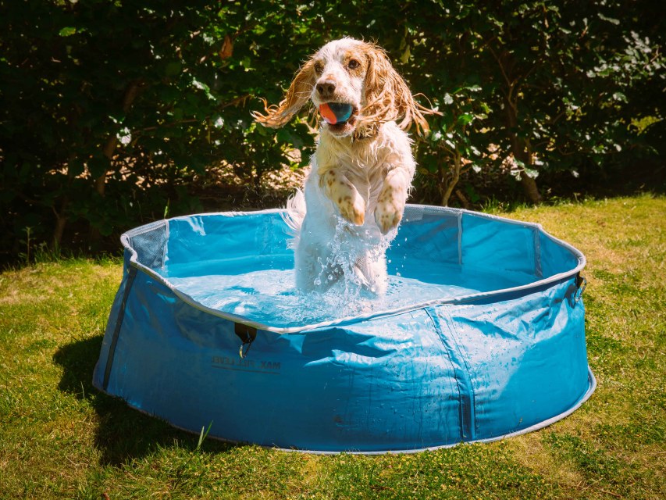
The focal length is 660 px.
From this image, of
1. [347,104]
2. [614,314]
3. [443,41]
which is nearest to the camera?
[347,104]

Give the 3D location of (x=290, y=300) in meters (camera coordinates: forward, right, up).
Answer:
(4.29, -0.28, -0.33)

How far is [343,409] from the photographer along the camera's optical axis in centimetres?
265

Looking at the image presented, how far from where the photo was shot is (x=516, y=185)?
23.2ft

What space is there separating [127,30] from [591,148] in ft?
14.7

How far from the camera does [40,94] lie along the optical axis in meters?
4.95

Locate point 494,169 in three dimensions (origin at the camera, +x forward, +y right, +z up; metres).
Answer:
(6.99, 1.73, 0.86)

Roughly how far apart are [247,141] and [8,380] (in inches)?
134

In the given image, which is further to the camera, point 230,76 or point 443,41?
point 443,41

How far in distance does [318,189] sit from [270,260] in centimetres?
163

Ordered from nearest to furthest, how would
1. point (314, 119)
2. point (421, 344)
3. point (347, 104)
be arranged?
point (421, 344) < point (347, 104) < point (314, 119)

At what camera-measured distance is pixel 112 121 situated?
491 cm

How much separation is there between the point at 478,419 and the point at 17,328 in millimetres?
2826

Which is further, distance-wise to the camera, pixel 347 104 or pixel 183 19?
pixel 183 19

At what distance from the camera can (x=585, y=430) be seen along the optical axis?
2.88 metres

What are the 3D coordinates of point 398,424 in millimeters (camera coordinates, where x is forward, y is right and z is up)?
(2680, 268, -713)

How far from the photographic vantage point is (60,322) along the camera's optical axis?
4152 millimetres

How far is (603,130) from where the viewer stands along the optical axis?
6.61 metres

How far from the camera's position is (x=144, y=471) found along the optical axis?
101 inches

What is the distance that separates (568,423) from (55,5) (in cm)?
453

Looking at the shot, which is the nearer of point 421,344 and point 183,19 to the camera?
point 421,344

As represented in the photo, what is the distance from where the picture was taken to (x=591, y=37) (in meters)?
6.31

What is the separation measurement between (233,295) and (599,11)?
442cm
